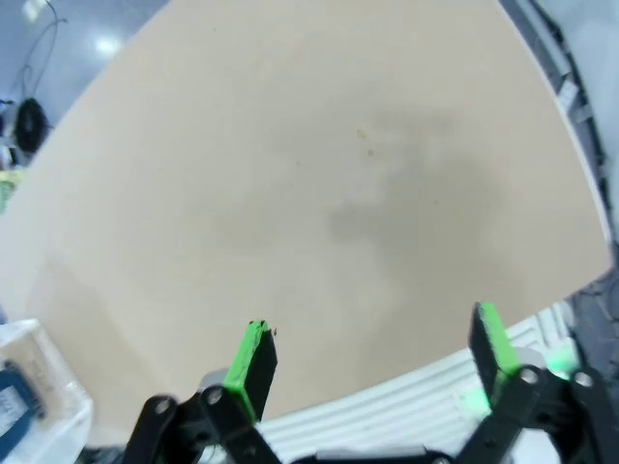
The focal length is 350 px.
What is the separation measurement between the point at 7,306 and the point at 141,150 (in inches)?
23.37

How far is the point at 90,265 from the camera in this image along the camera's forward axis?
1.715 feet

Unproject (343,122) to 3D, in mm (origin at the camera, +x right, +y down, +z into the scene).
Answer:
(45, -138, 389)

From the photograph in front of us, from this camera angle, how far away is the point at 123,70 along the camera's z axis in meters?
0.449

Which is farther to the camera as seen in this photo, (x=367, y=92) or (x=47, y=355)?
(x=47, y=355)

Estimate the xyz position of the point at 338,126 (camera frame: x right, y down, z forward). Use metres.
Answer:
(0.039, -0.134, 0.391)

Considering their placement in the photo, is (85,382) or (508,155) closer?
(508,155)

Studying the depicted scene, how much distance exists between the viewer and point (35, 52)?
162.6cm

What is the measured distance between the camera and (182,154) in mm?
445

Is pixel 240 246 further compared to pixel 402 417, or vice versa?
pixel 402 417

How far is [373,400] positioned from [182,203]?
0.496 metres

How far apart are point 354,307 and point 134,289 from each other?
0.335 m

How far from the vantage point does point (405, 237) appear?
0.395 metres

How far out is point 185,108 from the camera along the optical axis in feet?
1.422

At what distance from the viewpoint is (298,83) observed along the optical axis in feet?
1.289

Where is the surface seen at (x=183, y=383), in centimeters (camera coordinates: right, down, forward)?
(-19.2, 22.4, 50.8)

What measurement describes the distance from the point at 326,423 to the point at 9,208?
0.820 m

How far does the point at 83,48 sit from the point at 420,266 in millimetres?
2139

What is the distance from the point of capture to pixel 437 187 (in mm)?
377

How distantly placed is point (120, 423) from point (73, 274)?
0.310 metres

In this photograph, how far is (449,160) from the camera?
369 mm
